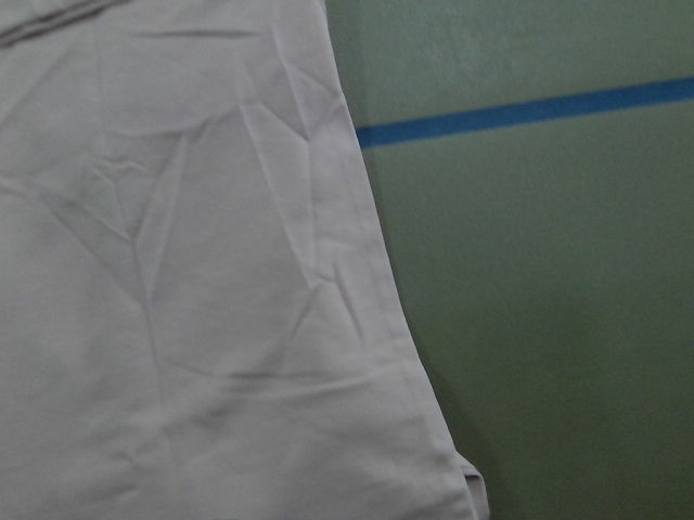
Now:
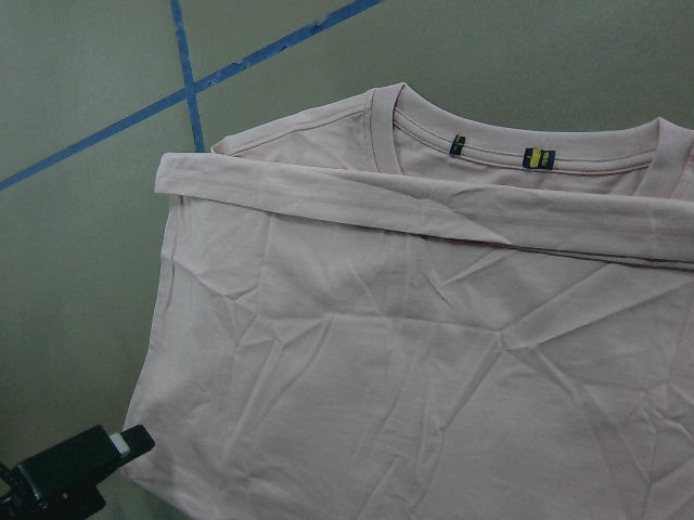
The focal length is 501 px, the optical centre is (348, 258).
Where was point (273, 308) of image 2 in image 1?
out of view
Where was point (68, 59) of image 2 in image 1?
out of view
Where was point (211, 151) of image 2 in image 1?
out of view
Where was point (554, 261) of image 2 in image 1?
out of view
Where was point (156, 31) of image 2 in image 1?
out of view
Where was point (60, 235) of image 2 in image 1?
out of view
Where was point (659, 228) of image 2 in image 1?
out of view
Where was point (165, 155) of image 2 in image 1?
out of view
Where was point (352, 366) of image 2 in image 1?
out of view
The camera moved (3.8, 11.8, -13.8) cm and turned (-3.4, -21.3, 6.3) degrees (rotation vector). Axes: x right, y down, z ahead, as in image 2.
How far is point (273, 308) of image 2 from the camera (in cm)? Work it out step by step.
Same point in image 1: out of view, so can't triangulate
Depth ≈ 38.0 cm
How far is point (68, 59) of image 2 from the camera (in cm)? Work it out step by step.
Same point in image 1: out of view, so can't triangulate
Depth ≈ 49.8 cm
